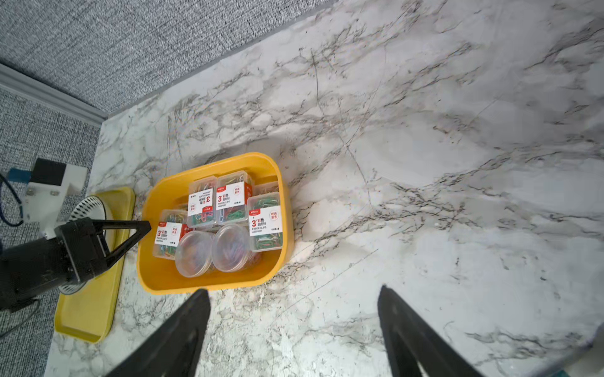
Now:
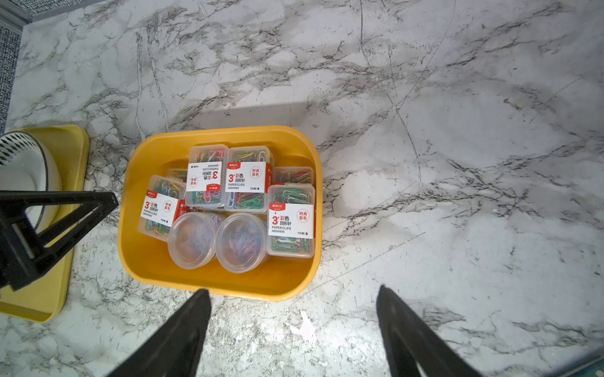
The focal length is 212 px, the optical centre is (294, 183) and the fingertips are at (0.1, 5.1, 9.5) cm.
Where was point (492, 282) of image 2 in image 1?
[442, 293]
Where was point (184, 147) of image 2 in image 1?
[186, 185]
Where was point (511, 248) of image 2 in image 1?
[455, 259]
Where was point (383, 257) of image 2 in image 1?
[344, 274]
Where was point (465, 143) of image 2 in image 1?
[404, 167]
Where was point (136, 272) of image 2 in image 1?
[151, 288]
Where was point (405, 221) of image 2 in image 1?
[361, 241]
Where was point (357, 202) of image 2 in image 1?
[320, 226]
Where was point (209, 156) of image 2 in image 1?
[204, 187]
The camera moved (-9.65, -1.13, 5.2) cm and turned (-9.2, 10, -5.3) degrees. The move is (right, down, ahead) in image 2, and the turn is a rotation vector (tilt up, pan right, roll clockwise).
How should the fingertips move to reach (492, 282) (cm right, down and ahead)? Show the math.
Same point in image 1: (442, 293)
Lens distortion: small
Corrected for the turn = (442, 293) rotated by (9.2, -10, 5.3) degrees = (378, 255)
Disparity in x = 378 - 492 = -114 px
Pixels from centre = 378 - 294 = 84 px
Depth = (focal length × move right - pixels from centre × move ahead) / disparity = (212 × (-9.65) - 84 × 5.2) / (-114) = (-2045.8 - 436.8) / (-114) = -2482.6 / (-114) = 21.8 cm
Right of the camera ≈ 20.5 cm
Down from the camera ≈ 9.6 cm
From the fingertips = (right, down, depth) - fingertips = (20.5, 9.6, 21.8) - (0.1, 5.1, 9.5) = (20.4, 4.5, 12.3) cm
Between the fingers? no
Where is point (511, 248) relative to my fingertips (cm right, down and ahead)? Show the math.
Same point in image 1: (455, 259)
Lens distortion: small
Corrected for the turn = (455, 259) rotated by (9.2, -10, 5.3) degrees = (393, 228)
Disparity in x = 393 - 511 = -118 px
Pixels from centre = 393 - 294 = 99 px
Depth = (focal length × move right - pixels from centre × move ahead) / disparity = (212 × (-9.65) - 99 × 5.2) / (-118) = (-2045.8 - 514.8) / (-118) = -2560.6 / (-118) = 21.7 cm
Right of the camera ≈ 22.3 cm
Down from the camera ≈ 6.3 cm
From the fingertips = (right, down, depth) - fingertips = (22.3, 6.3, 21.7) - (0.1, 5.1, 9.5) = (22.2, 1.2, 12.2) cm
Between the fingers? no
